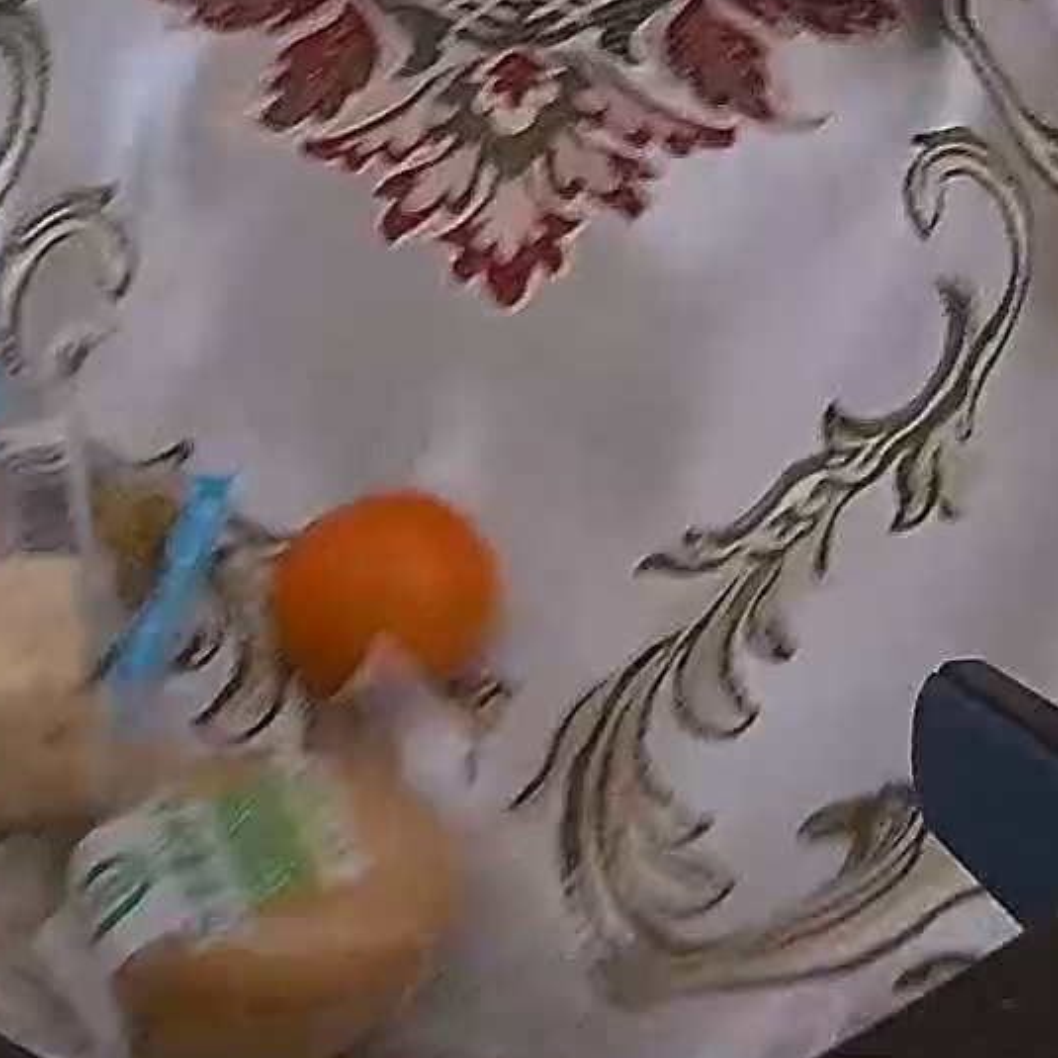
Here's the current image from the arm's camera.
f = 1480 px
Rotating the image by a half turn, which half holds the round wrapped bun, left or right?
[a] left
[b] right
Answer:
b
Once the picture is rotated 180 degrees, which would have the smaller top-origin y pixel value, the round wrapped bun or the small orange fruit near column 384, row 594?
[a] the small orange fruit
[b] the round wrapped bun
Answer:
b
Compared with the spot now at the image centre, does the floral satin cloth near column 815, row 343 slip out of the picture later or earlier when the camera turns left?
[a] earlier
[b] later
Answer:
a
